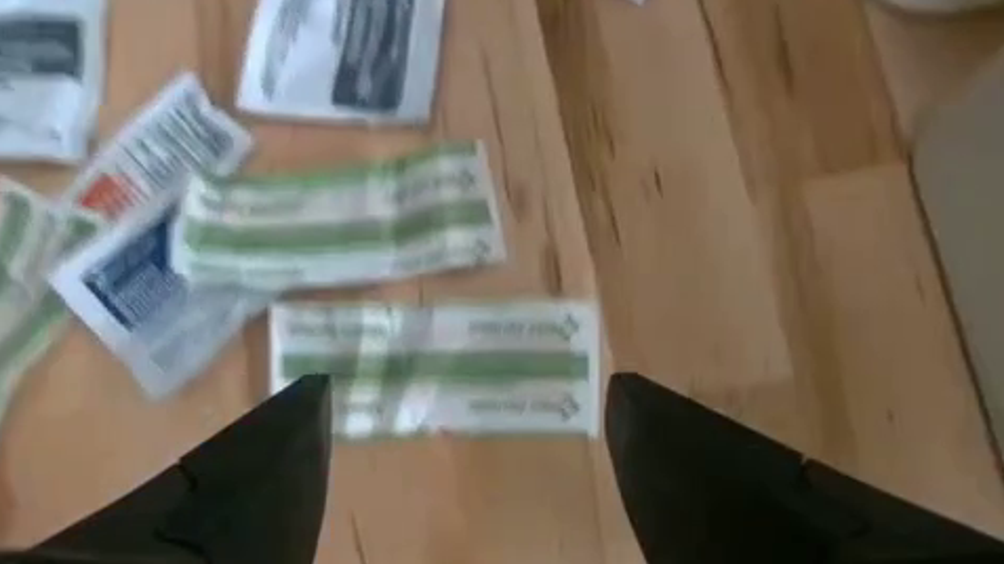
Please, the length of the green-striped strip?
0.084 meters.
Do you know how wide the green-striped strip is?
0.032 meters.
